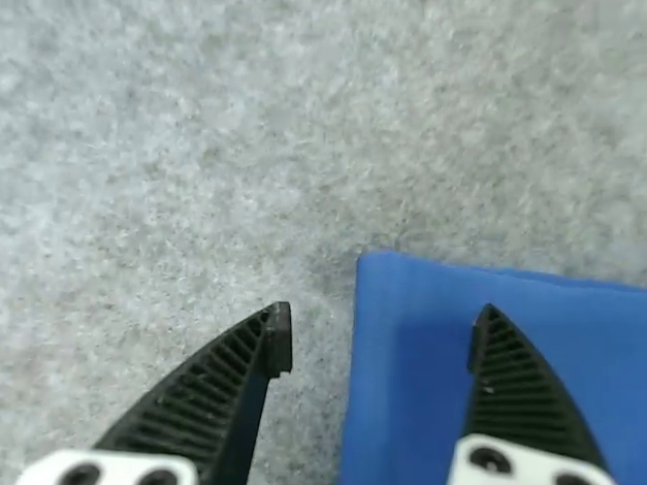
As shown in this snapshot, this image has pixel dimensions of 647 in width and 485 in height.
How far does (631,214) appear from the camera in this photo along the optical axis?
156 millimetres

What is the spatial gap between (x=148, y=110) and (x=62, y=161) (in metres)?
0.03

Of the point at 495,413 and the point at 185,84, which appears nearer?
the point at 495,413

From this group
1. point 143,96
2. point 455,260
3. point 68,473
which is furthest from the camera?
point 455,260

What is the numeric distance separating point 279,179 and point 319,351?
5.7cm

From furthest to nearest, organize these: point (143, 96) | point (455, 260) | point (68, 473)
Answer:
point (455, 260) → point (143, 96) → point (68, 473)

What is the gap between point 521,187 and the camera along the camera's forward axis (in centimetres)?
14.8

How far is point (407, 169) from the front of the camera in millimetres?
141

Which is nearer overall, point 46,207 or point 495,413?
point 495,413

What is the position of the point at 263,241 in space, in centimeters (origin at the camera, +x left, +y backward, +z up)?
(1.8, -14.0, 0.0)

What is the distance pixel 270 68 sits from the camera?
0.424 feet

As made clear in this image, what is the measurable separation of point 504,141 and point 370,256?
0.174 feet

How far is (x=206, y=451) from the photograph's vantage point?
0.08 m

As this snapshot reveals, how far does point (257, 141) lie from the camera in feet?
0.44

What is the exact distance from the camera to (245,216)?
5.41 inches

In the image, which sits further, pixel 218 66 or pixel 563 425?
pixel 218 66

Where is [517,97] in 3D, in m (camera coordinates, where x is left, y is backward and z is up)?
(-0.058, -0.141, 0.043)

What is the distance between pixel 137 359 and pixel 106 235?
0.129 ft

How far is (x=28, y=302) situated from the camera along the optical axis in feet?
0.44

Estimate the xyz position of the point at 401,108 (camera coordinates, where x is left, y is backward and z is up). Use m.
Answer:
(-0.023, -0.137, 0.039)

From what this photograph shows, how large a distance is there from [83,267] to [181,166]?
41 millimetres

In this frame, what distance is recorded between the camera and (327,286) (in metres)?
0.15

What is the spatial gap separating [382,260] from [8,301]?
0.11 m
